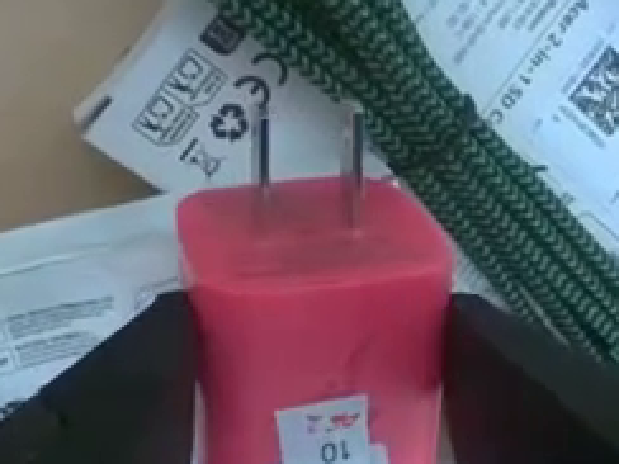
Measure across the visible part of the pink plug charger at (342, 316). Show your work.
Actual span ≈ 2.9 cm
Edge pixels: (199, 329), (444, 308)
Span in pixels = √((444 − 199)² + (329 − 308)²) = 246 px
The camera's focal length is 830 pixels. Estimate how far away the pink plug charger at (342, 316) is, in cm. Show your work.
Distance from the camera = focal length × actual span ÷ span in pixels = 830 × 2.9 ÷ 246 = 9.8 cm
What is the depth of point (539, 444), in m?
0.078
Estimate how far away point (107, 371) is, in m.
0.080
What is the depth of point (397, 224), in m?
0.104
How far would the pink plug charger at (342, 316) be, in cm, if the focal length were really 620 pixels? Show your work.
Distance from the camera = focal length × actual span ÷ span in pixels = 620 × 2.9 ÷ 246 = 7.3 cm
